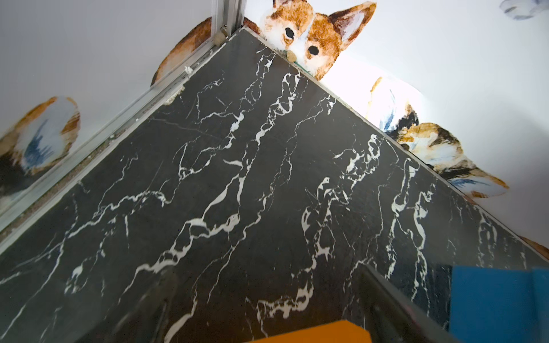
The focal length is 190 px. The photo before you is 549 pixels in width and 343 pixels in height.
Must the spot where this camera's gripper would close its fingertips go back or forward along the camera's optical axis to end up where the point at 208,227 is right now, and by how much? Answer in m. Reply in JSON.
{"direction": "forward", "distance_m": 0.096}

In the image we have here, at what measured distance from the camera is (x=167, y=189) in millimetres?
192

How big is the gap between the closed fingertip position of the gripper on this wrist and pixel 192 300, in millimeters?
117

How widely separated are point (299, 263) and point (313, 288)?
2.7 cm

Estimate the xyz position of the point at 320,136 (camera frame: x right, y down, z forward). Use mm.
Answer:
(73, -42, 271)

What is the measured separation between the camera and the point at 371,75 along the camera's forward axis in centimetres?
30.5

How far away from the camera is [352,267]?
0.732ft

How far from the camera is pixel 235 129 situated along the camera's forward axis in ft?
0.767

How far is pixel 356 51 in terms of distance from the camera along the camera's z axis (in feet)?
0.960

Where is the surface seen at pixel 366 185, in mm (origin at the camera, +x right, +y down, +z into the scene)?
(136, 22, 267)

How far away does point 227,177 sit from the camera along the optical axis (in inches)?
8.37

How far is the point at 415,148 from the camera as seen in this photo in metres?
0.351

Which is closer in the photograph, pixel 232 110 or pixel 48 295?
pixel 48 295

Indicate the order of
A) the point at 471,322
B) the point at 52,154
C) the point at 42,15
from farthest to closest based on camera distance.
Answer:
1. the point at 471,322
2. the point at 52,154
3. the point at 42,15

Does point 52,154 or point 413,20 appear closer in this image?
point 52,154

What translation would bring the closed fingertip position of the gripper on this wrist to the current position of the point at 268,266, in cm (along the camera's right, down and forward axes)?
(-0.1, 4.5, 10.2)

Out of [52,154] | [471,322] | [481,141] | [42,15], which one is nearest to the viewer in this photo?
[42,15]

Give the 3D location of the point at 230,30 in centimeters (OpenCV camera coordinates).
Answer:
(-6.4, -21.1, 31.3)

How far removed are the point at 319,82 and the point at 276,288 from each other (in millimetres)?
303

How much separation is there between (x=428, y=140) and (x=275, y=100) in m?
0.285

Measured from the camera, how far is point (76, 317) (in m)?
0.146

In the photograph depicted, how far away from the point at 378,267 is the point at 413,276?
53 millimetres

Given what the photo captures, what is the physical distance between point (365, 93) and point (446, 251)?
9.99 inches

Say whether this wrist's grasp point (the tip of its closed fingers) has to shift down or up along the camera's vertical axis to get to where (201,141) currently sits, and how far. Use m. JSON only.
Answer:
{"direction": "up", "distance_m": 0.078}

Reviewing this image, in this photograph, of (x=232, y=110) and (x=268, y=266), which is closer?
(x=268, y=266)

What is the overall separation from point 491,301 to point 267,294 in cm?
26.0

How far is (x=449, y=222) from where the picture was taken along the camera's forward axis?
0.960ft
